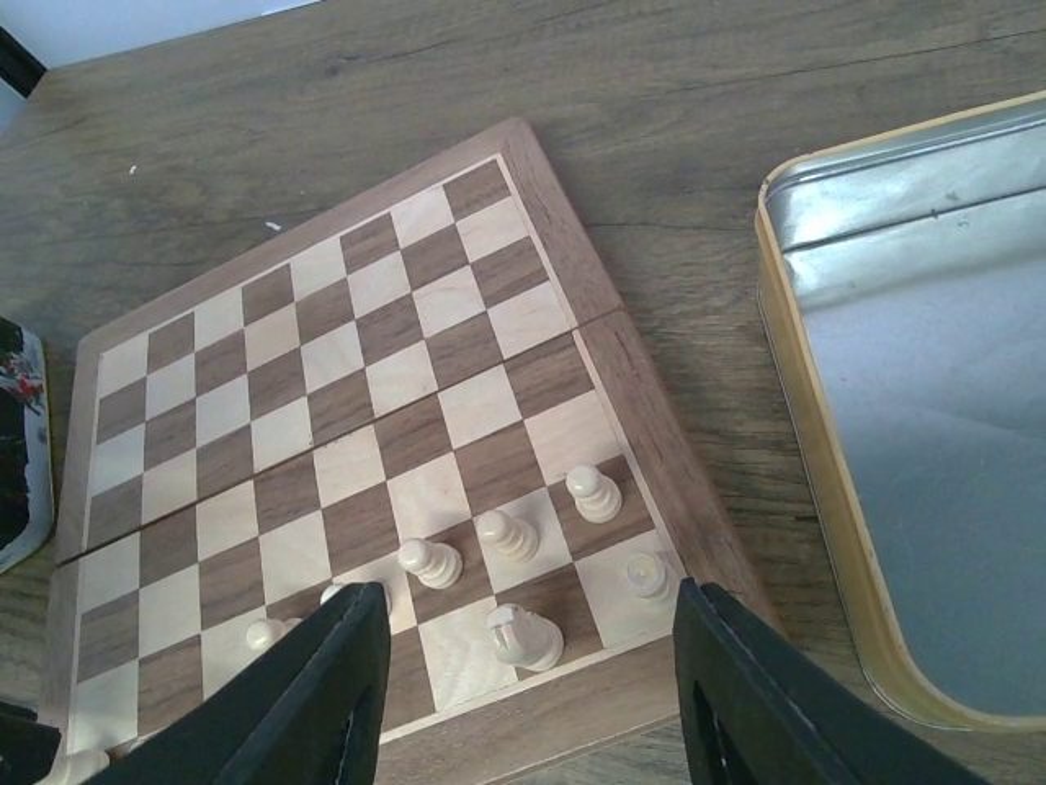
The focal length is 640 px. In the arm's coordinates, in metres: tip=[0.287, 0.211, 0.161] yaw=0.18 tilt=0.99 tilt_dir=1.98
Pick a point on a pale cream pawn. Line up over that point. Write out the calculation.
Pale cream pawn: at (597, 494)
Spot straight below the gripper: (657, 690)
Offset right in the picture ~ -0.011 m
Offset up in the picture ~ 0.057 m
Picture right, in the arm's axes = (cos(yaw), sin(yaw)) = (cos(0.18), sin(0.18)) = (0.984, 0.179)
Picture up, in the arm's axes = (-sin(yaw), cos(yaw)) = (-0.179, 0.984)
Move = offset right * picture right + offset up * picture up = -0.011 * (0.984, 0.179) + 0.057 * (-0.179, 0.984) = (-0.021, 0.054) m
Target = tip + move = (0.287, 0.211) + (-0.021, 0.054) = (0.266, 0.265) m
Length of the move = sqrt((-0.021)**2 + 0.054**2) = 0.058 m
Lined up before moving (within 0.02 m)? 0.058 >= 0.02, so no
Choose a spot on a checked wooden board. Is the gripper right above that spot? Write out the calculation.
Checked wooden board: at (397, 372)
Spot straight below the gripper: (657, 690)
Offset right in the picture ~ -0.100 m
Offset up in the picture ~ 0.130 m
Picture right, in the arm's axes = (cos(yaw), sin(yaw)) = (cos(0.18), sin(0.18)) = (0.984, 0.179)
Picture up, in the arm's axes = (-sin(yaw), cos(yaw)) = (-0.179, 0.984)
Move = offset right * picture right + offset up * picture up = -0.100 * (0.984, 0.179) + 0.130 * (-0.179, 0.984) = (-0.122, 0.110) m
Target = tip + move = (0.287, 0.211) + (-0.122, 0.110) = (0.165, 0.321) m
Length of the move = sqrt((-0.122)**2 + 0.110**2) = 0.164 m
Lined up (within 0.02 m)? 0.164 >= 0.02, so no
